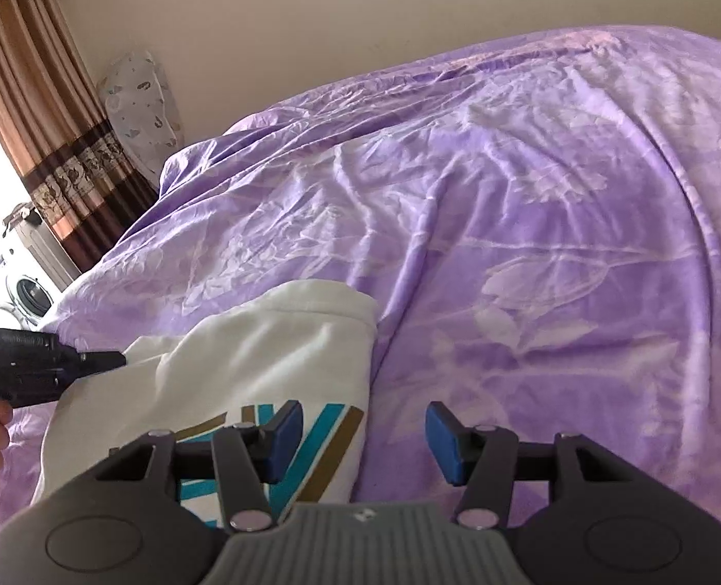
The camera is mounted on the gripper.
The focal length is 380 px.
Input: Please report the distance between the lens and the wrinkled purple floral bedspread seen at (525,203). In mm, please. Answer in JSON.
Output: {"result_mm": 274}
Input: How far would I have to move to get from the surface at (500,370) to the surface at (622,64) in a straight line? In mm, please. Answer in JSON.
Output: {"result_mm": 655}
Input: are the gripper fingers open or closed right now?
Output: The gripper fingers are open, with a gap between them.
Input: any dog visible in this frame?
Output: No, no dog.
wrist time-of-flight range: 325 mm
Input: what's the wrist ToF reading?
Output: 325 mm
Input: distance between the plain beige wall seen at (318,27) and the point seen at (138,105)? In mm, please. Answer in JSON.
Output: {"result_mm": 901}
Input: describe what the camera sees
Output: A dark gripper with blue fingertips faces a purple floral bedspread and a white cloth with teal and brown stripes, with a curtain and a white front-loading machine behind at left.
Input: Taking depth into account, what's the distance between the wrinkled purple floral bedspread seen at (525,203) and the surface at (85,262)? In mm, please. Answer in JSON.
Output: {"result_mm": 1575}
